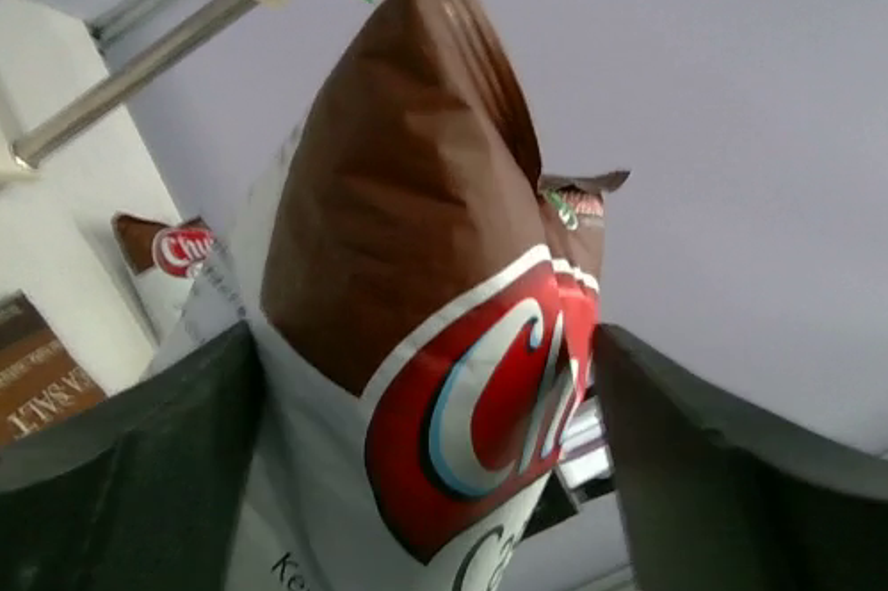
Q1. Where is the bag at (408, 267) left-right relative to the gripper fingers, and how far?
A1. 0.003 metres left

